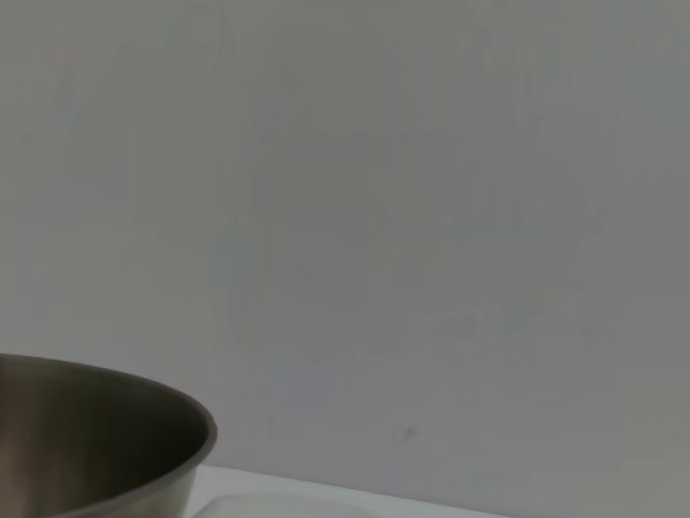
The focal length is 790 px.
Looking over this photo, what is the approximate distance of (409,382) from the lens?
0.476 meters

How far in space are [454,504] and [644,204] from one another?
0.210 metres

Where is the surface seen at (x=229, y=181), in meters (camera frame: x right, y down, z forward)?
(-0.070, -0.047, 0.488)

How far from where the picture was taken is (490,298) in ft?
1.494

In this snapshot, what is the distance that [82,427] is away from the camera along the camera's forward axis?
34.2 cm

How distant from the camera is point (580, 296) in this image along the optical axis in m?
0.441

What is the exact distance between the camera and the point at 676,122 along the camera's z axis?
0.415 metres

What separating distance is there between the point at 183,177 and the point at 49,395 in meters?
0.188

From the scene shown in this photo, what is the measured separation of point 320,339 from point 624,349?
178 millimetres

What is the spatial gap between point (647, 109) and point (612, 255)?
0.262ft

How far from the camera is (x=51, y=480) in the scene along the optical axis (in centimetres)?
34.2

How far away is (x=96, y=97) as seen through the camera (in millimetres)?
504

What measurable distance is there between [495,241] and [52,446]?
0.828 ft

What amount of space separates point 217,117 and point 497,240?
0.183 metres

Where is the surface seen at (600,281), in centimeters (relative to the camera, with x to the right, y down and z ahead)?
(14.3, 1.3, 43.7)

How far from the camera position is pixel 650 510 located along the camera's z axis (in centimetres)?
44.8

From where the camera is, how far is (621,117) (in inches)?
16.61

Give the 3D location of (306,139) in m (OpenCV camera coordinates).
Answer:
(-0.023, -0.071, 0.471)
